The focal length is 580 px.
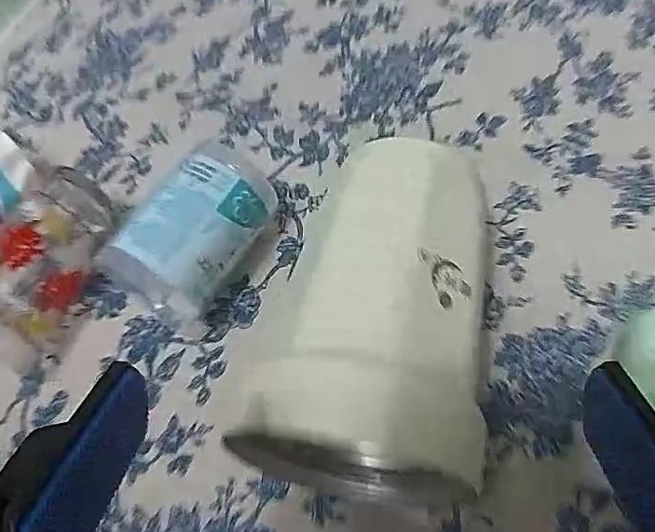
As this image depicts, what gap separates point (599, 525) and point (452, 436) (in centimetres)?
10.1

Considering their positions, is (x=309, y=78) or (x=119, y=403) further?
(x=309, y=78)

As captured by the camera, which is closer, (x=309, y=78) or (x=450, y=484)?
(x=450, y=484)

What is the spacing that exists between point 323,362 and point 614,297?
0.159 meters

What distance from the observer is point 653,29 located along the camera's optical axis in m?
0.333

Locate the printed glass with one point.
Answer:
(32, 261)

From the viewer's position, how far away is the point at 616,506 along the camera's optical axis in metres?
0.204

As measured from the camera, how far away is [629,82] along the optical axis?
313mm

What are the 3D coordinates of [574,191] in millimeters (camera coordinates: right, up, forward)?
(130, 38, 281)

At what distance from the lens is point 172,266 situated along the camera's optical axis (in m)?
0.250

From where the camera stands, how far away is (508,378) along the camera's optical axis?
9.52 inches

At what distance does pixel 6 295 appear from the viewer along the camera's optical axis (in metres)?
0.256

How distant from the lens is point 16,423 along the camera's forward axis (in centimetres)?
27.6

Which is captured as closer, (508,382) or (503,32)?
(508,382)

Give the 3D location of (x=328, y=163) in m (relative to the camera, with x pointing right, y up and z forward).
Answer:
(0.000, 0.058, 0.322)

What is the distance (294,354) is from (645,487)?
114 mm

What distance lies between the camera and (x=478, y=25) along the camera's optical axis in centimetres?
36.3

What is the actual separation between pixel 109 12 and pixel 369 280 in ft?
1.391
